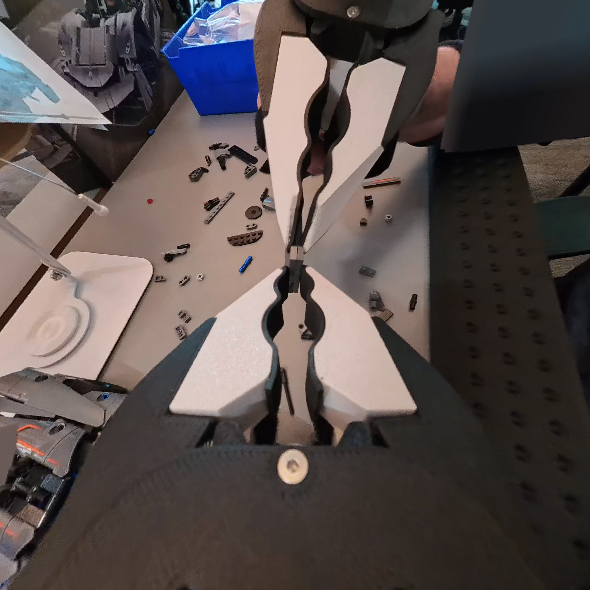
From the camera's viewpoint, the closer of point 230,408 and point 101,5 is point 230,408.
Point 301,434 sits 21.0 cm from the camera.
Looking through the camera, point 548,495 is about 15.5 cm away.
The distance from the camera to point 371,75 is 12.2 cm.
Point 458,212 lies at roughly 26.6 cm from the camera.
